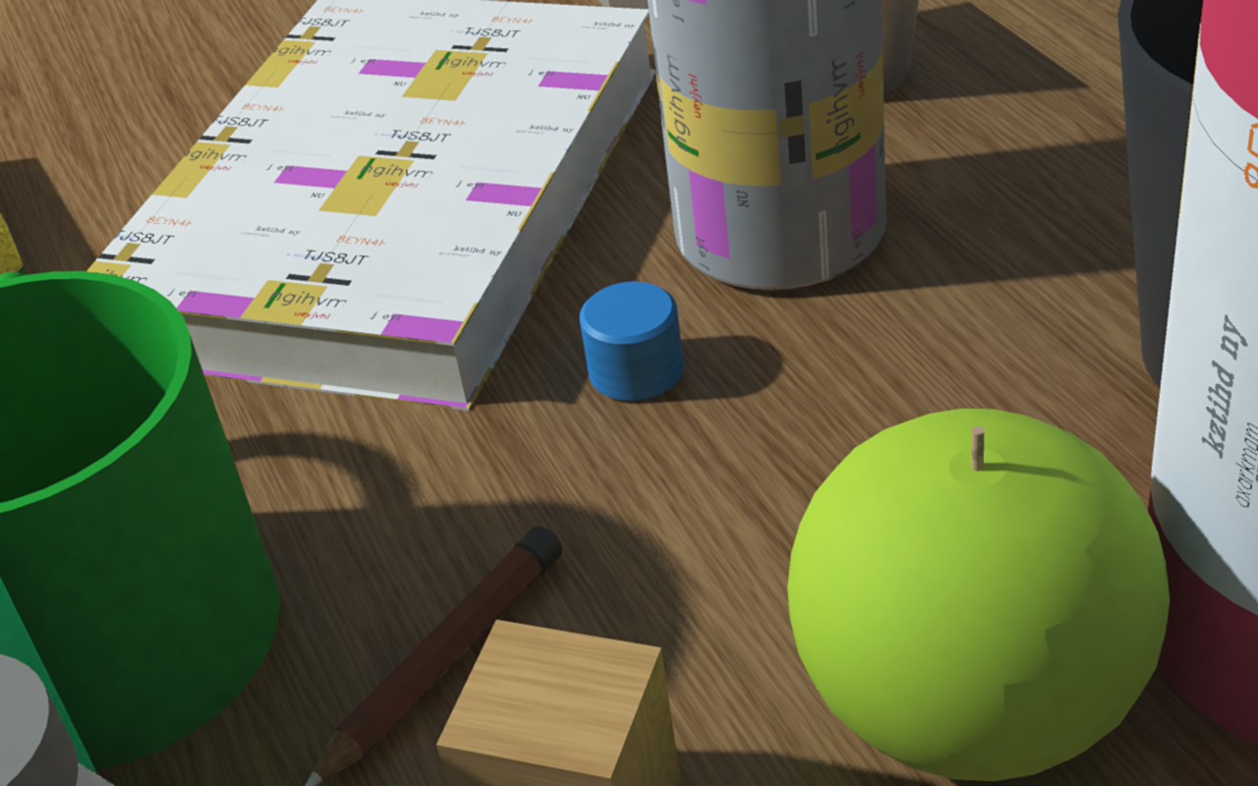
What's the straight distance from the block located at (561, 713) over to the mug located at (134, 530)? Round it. 11 cm
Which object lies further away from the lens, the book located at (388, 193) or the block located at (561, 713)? the book
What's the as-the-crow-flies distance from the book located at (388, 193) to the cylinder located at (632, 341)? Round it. 11 cm
